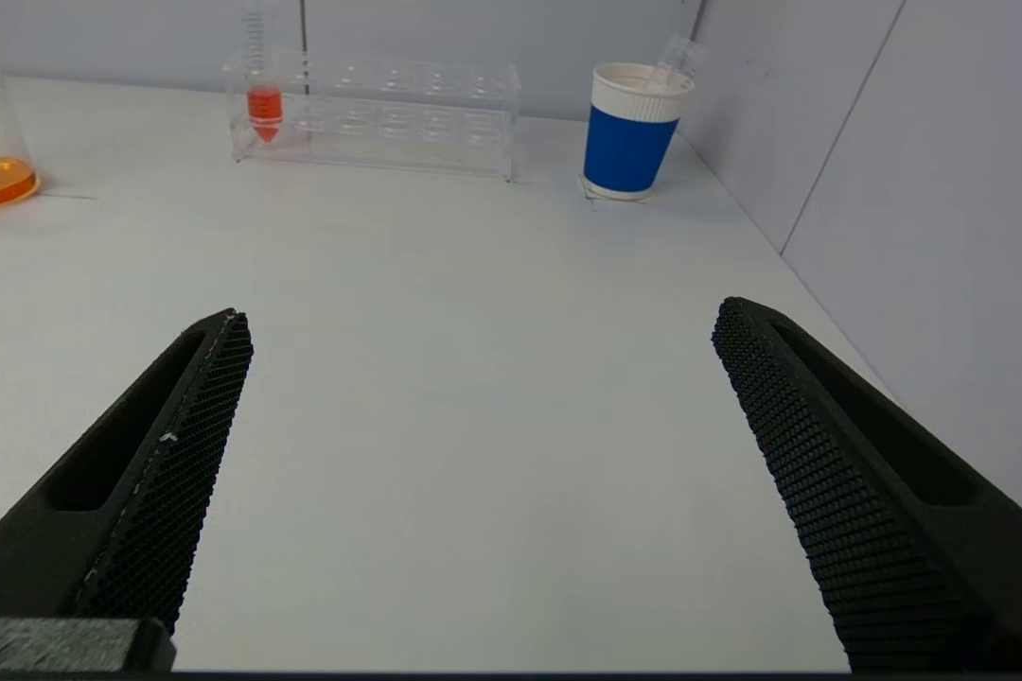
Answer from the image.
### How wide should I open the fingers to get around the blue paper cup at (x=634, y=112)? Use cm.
6.3 cm

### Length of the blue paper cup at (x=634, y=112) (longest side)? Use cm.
11.0 cm

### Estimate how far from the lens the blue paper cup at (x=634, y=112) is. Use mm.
458 mm

